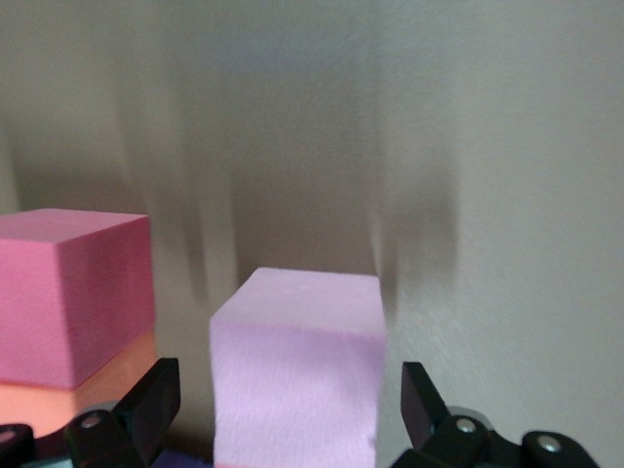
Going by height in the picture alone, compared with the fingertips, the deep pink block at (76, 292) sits higher.
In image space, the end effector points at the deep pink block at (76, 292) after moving up.
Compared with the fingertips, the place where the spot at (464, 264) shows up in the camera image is higher.
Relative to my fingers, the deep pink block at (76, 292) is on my left.
